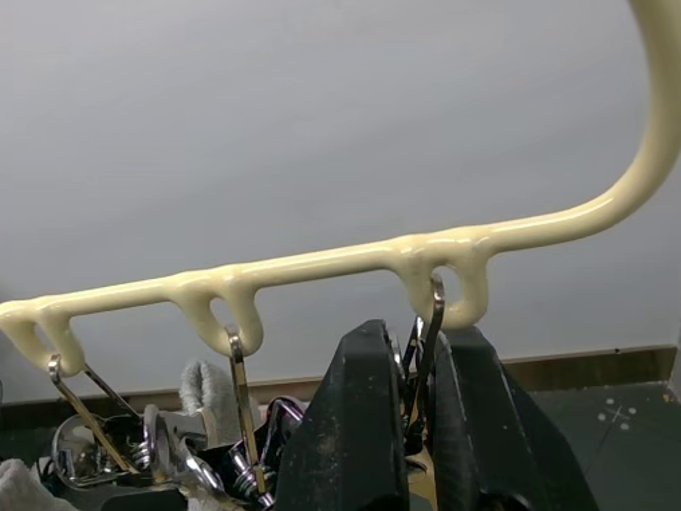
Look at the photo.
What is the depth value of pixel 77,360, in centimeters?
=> It's 11.3 centimeters away.
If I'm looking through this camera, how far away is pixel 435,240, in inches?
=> 3.4 inches, roughly.
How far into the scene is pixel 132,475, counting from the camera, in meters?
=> 0.111 meters or so.
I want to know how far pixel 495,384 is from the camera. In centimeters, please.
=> About 7.5 centimeters from the camera.
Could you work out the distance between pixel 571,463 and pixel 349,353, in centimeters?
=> Roughly 3.5 centimeters in a straight line.
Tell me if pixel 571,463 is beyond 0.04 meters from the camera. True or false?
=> true
